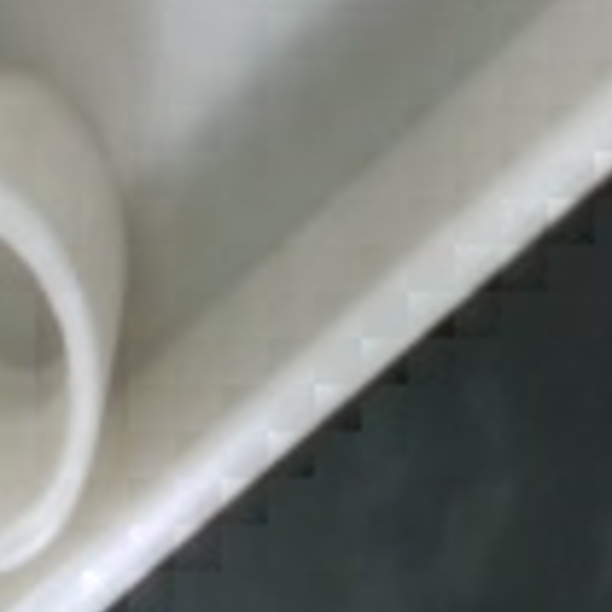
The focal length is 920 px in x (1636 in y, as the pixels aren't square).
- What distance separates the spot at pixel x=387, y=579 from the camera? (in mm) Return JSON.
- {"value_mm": 166}
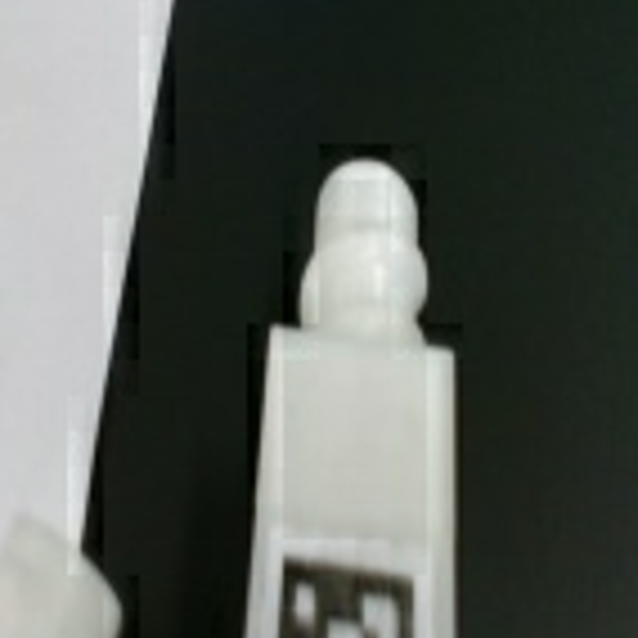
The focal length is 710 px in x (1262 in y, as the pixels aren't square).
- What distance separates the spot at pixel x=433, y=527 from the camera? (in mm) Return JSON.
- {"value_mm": 105}
